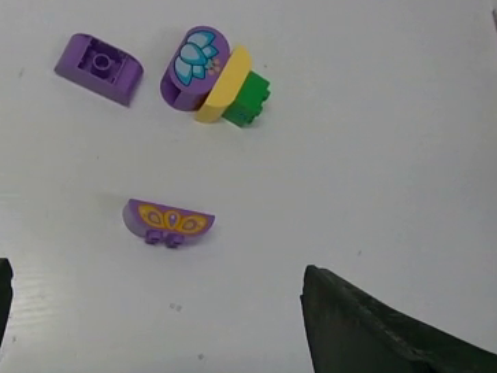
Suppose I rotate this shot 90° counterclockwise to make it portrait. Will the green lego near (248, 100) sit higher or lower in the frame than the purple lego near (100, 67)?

Higher

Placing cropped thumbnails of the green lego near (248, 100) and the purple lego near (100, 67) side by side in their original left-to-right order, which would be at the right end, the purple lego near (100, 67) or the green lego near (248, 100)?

The green lego

